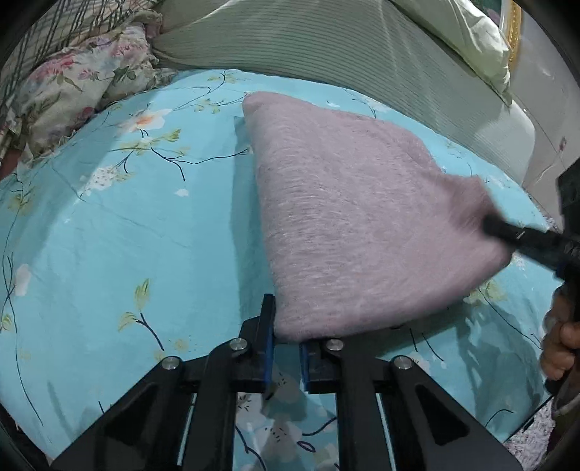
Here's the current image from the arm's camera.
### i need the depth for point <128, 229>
14.5cm

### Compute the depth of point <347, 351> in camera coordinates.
7.3cm

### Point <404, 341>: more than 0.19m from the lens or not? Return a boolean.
false

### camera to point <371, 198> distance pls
15.6cm

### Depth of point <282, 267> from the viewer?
11.0cm

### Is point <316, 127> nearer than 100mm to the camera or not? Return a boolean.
false

